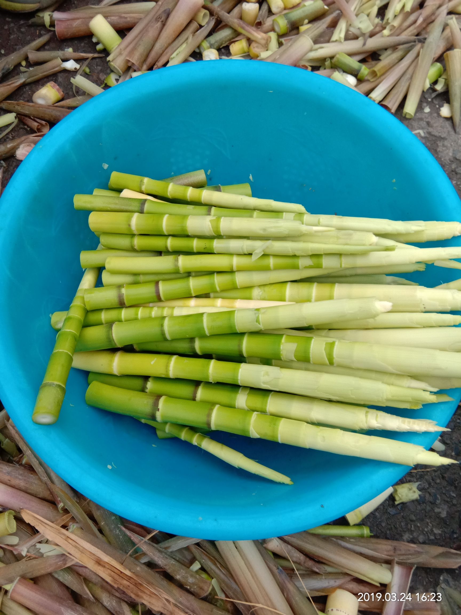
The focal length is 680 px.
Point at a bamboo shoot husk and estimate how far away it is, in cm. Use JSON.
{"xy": [423, 66], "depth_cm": 76.8}
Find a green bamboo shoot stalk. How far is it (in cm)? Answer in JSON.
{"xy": [257, 427], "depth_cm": 52.9}
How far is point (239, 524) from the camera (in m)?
0.507
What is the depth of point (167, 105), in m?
0.612
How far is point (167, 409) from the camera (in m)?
0.552
